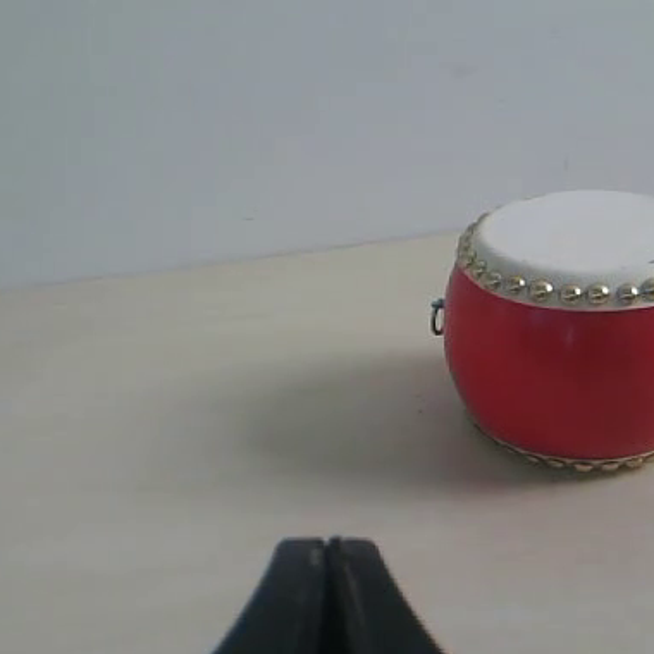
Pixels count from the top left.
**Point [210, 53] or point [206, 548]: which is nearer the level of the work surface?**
Point [206, 548].

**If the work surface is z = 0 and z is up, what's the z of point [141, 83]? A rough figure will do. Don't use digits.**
Six inches.

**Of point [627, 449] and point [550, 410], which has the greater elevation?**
Point [550, 410].

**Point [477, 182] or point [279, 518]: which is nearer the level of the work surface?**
Point [279, 518].

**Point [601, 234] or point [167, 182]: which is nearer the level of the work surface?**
Point [167, 182].

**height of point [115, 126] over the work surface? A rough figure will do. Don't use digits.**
Five inches.

